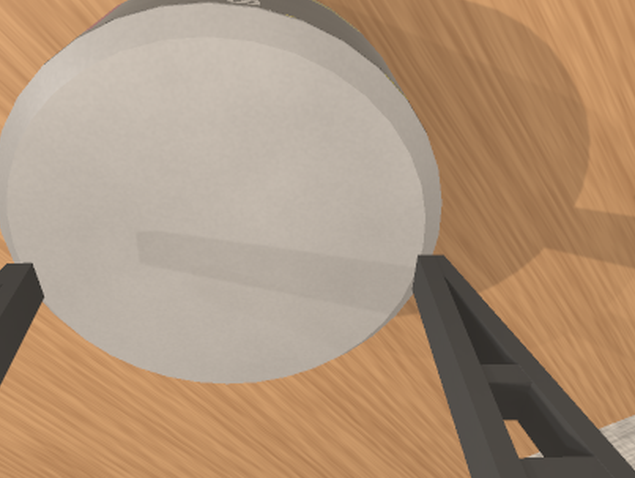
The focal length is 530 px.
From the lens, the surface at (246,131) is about 9 centimetres away.
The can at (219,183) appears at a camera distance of 9 centimetres.
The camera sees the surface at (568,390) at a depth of 18 centimetres.
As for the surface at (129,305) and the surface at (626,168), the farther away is the surface at (626,168).
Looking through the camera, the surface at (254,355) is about 12 centimetres away.
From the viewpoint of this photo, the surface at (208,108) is 8 centimetres away.
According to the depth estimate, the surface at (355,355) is 17 centimetres from the camera.
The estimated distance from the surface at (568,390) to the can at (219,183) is 15 centimetres.
